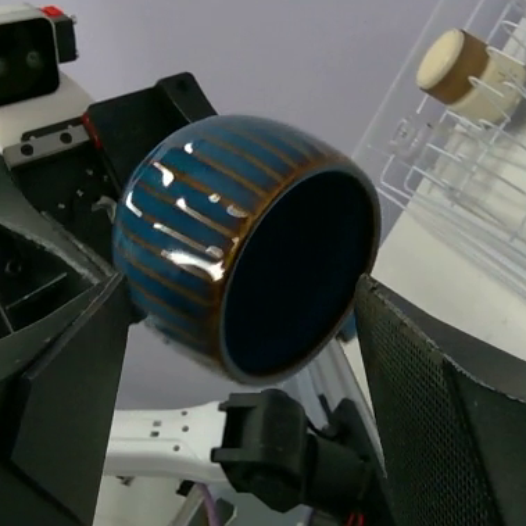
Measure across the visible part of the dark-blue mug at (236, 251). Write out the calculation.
Real size: about 7.0 cm
Edges: (186, 353), (297, 131)
Size in pixels = sqrt((297 - 186)^2 + (353 - 131)^2) = 248 px
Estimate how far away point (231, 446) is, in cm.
46.2
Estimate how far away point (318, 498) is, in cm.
48.0
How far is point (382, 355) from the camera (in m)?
0.12
